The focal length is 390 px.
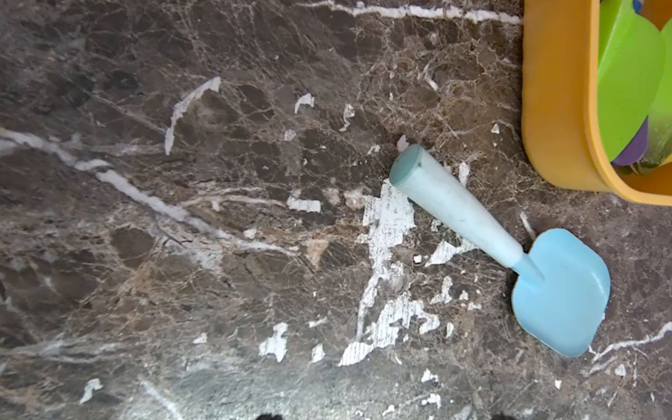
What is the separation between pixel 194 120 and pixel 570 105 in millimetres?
197

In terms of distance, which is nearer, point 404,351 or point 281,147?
point 281,147

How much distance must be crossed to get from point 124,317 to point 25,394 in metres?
0.044

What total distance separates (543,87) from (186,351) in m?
0.240

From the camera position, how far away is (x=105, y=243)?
0.608 ft

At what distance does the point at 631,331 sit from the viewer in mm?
294

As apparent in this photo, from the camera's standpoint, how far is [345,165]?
0.218 m

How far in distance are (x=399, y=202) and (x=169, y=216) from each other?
120mm

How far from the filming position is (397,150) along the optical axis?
22.7cm

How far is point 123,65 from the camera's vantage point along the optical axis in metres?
0.187

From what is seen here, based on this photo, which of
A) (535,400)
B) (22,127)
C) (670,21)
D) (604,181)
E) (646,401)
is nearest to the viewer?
(22,127)

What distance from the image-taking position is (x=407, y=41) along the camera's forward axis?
228 millimetres

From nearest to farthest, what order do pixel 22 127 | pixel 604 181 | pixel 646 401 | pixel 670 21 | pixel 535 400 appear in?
pixel 22 127 → pixel 604 181 → pixel 670 21 → pixel 535 400 → pixel 646 401

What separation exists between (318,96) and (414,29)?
7.3cm

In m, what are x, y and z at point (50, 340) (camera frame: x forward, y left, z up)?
(0.180, 0.119, -0.052)

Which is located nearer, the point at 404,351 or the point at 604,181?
the point at 604,181

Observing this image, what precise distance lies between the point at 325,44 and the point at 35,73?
0.126 m

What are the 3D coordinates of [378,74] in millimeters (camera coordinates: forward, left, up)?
(223, -26, 73)

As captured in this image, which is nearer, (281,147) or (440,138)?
(281,147)

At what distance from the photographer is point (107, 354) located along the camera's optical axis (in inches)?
7.32

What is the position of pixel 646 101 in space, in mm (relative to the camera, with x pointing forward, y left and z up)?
(221, -196, 64)

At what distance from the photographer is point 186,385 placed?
0.641 ft

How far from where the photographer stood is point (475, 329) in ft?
0.804
